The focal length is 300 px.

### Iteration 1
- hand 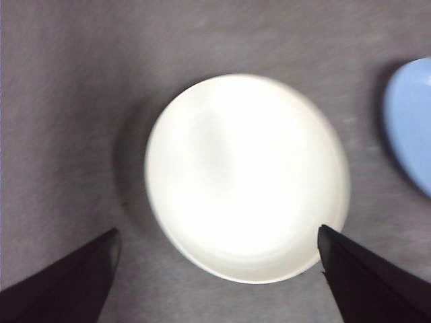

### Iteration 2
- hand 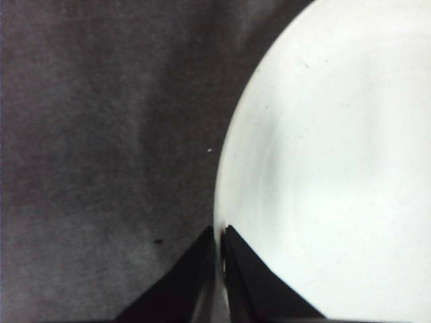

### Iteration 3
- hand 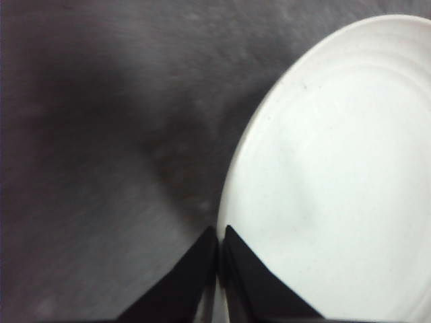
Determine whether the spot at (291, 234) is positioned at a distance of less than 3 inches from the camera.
No
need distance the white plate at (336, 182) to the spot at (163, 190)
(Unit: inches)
Roughly 5.5 inches.
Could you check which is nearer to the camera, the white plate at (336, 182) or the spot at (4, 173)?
The nearer one is the white plate at (336, 182).
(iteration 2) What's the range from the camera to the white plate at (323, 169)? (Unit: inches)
Somewhere near 5.6 inches.
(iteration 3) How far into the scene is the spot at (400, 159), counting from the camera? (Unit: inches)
Estimated at 6.5 inches.
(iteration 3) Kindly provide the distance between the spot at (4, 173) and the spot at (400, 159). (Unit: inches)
Just about 9.8 inches.
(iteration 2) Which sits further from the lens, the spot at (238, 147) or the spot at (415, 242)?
The spot at (415, 242), it's more distant.
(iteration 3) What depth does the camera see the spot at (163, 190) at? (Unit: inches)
It's about 9.6 inches away.
